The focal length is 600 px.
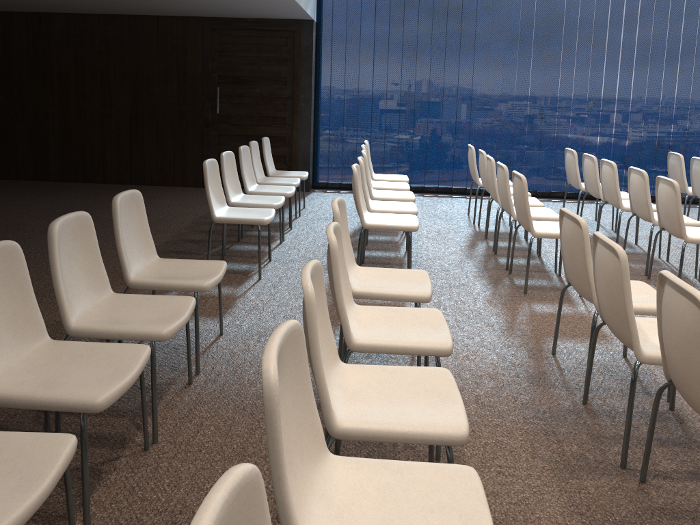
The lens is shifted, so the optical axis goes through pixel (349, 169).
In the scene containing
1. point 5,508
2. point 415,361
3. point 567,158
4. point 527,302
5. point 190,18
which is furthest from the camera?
point 190,18

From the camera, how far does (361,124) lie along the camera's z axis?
879cm

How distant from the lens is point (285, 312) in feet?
13.1

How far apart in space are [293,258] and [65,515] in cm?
328

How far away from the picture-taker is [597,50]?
27.8ft

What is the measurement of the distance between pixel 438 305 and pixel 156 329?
2.28m

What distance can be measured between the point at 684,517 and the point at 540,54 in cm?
717

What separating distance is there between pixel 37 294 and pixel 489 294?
3.25 metres

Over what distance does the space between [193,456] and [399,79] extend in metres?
6.90

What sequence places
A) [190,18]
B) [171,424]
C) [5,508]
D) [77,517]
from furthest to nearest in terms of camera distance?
[190,18], [171,424], [77,517], [5,508]

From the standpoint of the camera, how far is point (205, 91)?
28.3 ft

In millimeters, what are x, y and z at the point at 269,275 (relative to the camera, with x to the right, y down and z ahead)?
(-640, 844, 4775)

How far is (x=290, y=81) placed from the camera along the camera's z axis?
8.57 m

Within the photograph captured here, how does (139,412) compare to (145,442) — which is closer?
(145,442)

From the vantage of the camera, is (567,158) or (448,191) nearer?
(567,158)

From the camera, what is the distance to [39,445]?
1.67m

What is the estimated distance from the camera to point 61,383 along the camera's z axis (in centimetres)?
204

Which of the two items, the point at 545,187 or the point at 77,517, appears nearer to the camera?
the point at 77,517

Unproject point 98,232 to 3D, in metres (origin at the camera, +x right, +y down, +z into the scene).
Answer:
(-2.51, 0.63, 5.97)

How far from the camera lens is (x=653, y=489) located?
230cm

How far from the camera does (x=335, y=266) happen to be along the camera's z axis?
2.41m

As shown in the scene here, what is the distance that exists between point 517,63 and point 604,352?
5710 millimetres

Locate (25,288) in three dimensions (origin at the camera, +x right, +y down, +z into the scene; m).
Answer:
(-1.24, 0.45, 2.28)
